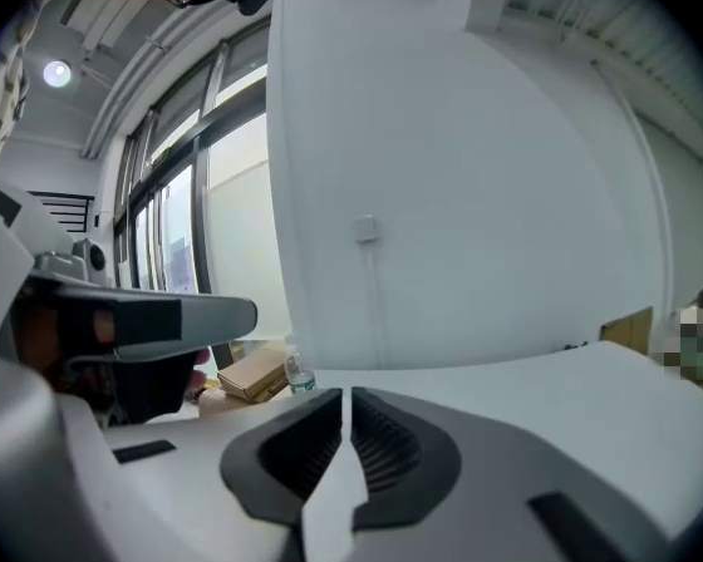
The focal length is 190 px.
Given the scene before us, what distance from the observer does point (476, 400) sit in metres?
0.366

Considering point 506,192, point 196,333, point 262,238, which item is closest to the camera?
point 196,333

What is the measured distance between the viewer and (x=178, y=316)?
0.074 meters

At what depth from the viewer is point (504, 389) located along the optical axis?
371mm

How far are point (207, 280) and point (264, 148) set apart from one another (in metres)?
1.038

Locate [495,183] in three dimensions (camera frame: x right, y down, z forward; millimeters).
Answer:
(517, -356, 557)

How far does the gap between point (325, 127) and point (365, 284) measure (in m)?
0.671

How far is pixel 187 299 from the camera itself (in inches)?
3.06

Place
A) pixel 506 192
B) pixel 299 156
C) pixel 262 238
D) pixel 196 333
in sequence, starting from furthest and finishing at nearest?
pixel 262 238 > pixel 299 156 > pixel 506 192 > pixel 196 333

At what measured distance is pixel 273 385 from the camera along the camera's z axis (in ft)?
1.979

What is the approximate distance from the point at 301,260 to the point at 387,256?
1.079ft

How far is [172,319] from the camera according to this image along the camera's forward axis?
7.1 centimetres

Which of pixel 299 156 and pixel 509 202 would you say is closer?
pixel 509 202

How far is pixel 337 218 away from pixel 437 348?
0.610m

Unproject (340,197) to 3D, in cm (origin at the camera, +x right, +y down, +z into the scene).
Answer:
(-3.9, -31.4, 68.5)

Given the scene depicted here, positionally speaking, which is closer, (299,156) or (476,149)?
(476,149)

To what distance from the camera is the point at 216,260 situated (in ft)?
4.115

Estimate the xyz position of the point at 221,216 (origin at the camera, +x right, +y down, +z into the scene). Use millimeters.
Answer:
(-962, -494, 1218)

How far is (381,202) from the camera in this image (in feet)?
2.153

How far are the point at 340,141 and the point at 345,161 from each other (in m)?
0.098

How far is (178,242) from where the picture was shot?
1.286 metres

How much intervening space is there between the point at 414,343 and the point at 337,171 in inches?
28.10

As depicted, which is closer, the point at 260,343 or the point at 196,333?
the point at 196,333
